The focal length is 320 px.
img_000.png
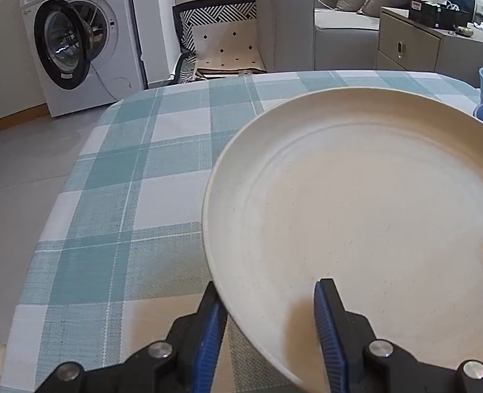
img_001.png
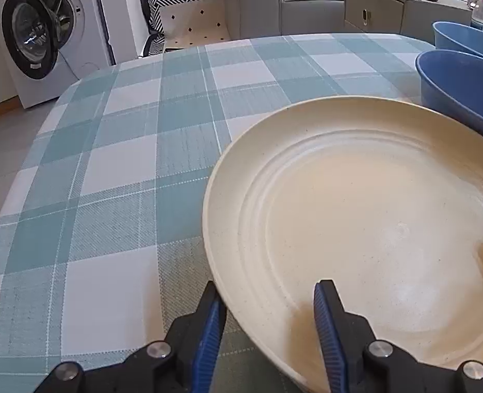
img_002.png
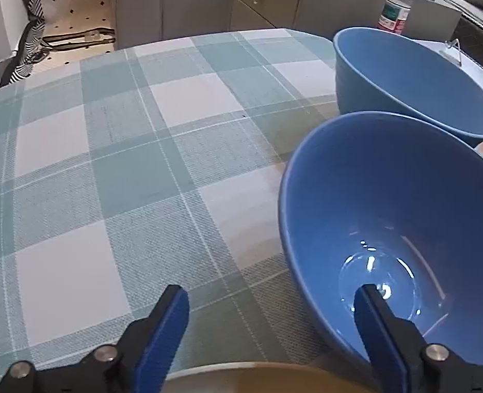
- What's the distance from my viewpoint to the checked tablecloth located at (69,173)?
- ~23.5 centimeters
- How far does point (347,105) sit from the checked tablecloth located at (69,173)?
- ~23.5 centimeters
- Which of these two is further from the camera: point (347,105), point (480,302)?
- point (347,105)
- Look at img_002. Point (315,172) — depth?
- ~16.1 centimeters
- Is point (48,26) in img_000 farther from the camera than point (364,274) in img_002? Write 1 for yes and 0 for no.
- 1
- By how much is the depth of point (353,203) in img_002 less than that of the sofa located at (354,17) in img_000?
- 120.2 centimeters
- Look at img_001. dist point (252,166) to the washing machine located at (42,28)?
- ~147.4 centimeters
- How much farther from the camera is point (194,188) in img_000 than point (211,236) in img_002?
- 9.4 centimeters
